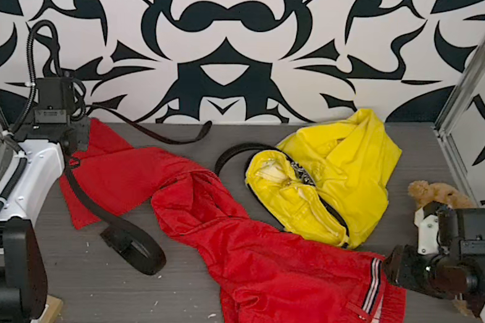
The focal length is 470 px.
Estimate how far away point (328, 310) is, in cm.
84.8
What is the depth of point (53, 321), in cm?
89.0
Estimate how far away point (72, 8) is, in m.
1.010
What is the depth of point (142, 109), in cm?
122.3
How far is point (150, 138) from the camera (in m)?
1.102
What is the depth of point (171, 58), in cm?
111.6
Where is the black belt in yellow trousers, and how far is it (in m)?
(224, 157), 1.132 m
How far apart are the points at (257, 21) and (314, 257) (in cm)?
52.6
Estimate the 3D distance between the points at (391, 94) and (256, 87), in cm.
34.8
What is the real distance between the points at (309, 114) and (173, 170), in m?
0.423
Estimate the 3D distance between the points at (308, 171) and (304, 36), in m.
0.310
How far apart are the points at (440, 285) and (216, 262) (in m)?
0.418
